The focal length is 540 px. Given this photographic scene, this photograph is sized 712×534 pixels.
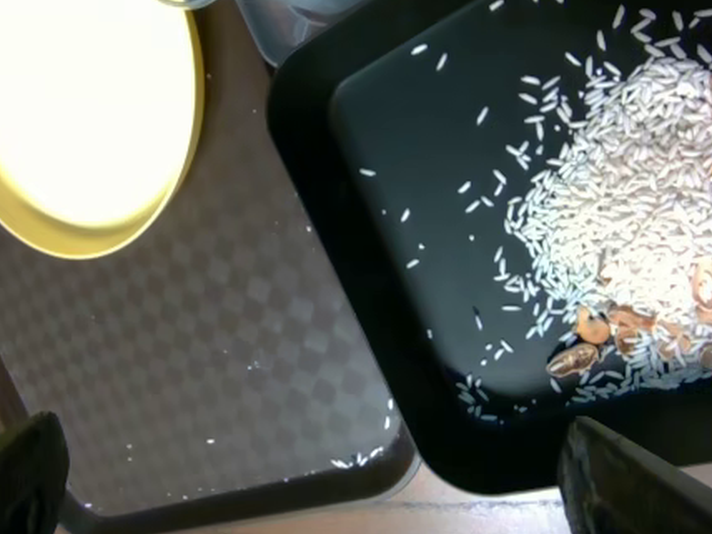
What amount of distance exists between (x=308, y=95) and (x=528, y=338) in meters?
0.138

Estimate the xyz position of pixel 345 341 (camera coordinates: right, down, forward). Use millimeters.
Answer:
(-6, 36, 264)

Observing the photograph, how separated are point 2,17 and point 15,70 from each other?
29mm

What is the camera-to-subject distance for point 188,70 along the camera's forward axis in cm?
24.3

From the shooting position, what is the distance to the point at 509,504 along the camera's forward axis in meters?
0.260

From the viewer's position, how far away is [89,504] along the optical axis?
0.365 m

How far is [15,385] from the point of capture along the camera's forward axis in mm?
363

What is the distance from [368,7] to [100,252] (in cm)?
19.2

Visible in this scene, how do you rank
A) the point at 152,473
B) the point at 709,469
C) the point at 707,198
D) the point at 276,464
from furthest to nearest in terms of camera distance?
the point at 152,473, the point at 276,464, the point at 709,469, the point at 707,198

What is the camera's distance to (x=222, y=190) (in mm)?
268

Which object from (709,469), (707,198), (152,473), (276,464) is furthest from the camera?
(152,473)

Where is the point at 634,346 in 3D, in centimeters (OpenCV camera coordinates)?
(10.8, 3.1, 22.1)

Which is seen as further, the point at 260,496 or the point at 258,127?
the point at 260,496

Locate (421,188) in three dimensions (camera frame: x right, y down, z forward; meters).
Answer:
(0.028, -0.034, 0.236)

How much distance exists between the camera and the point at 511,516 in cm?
26.1

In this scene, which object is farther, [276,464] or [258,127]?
[276,464]

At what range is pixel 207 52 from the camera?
0.830 ft

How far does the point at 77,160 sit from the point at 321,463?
0.217m

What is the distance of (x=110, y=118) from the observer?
0.279 meters

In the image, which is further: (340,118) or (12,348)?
(12,348)

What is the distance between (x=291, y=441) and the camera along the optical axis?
0.290m

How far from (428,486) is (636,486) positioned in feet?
0.670

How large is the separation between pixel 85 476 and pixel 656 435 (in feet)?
1.126
